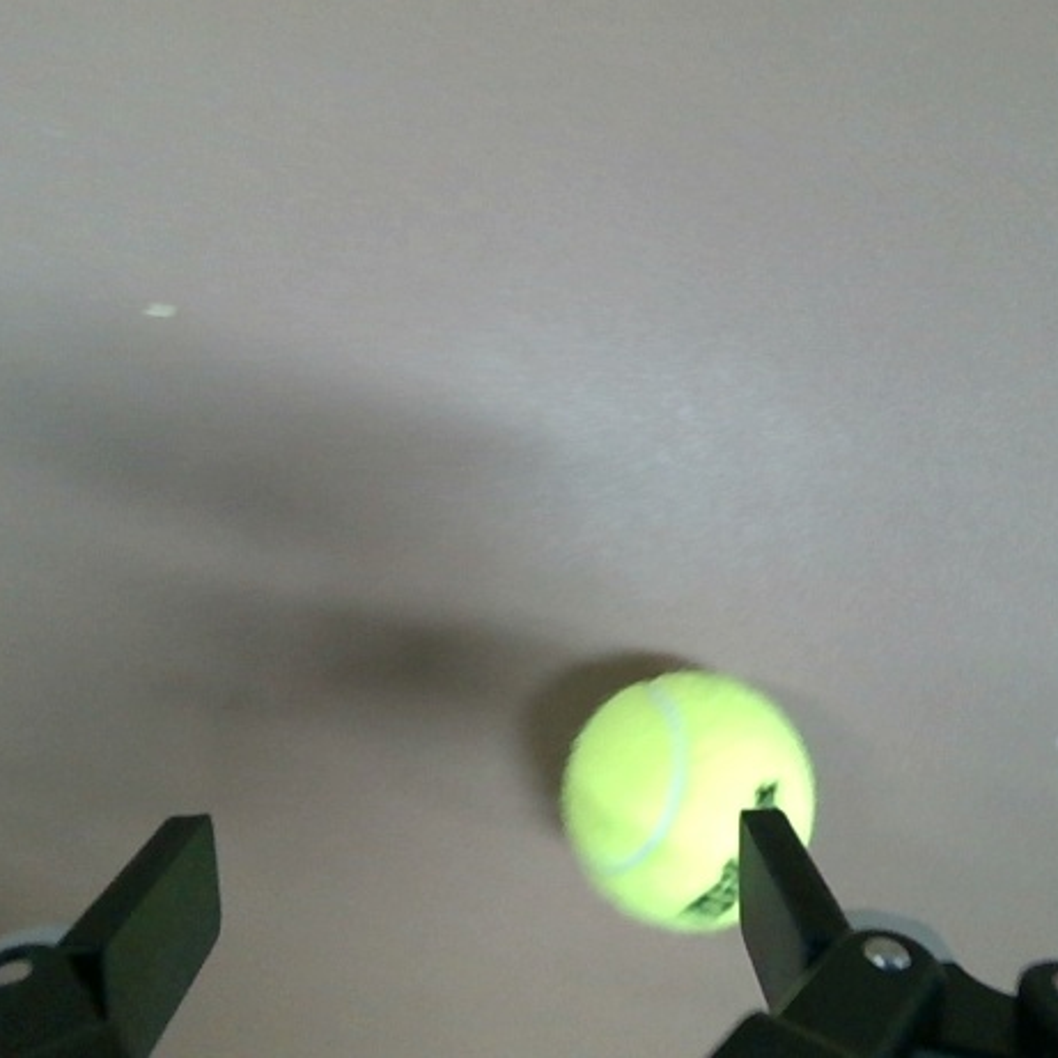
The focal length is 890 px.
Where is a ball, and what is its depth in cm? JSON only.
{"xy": [682, 792], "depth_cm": 21.9}
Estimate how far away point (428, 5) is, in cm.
25.9
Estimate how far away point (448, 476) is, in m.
0.268
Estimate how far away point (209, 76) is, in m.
0.256
